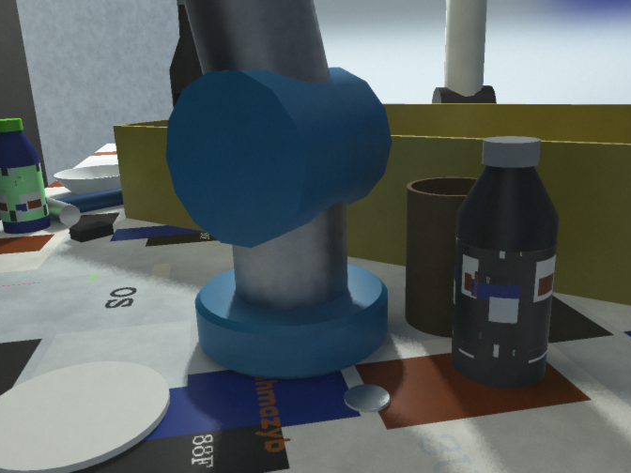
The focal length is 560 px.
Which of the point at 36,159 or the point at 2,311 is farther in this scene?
the point at 36,159

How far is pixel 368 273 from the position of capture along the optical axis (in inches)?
16.18

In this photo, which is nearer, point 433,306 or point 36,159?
point 433,306

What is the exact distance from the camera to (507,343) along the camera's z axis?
316 mm

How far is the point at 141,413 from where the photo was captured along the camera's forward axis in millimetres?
305

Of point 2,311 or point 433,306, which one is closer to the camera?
point 433,306

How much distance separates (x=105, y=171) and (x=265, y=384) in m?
0.729

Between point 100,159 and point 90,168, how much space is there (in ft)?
1.156

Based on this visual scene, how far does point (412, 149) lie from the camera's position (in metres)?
0.491

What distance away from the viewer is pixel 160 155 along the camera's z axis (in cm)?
67.2

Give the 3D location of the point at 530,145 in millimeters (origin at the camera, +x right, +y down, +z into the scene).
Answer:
(114, -48, 298)

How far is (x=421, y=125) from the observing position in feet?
2.940

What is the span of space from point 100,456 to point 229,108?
0.190 meters

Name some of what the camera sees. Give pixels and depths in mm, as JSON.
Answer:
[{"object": "bottle", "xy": [18, 179], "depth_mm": 666}, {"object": "coaster", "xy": [69, 419], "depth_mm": 302}, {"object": "bowl", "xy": [90, 183], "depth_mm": 839}, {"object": "coin", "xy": [366, 398], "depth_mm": 315}]

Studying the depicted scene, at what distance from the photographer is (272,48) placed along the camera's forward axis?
0.317 metres

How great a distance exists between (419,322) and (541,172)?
155 millimetres

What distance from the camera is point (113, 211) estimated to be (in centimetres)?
77.8

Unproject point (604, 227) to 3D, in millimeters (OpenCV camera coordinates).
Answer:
(215, -7, 422)
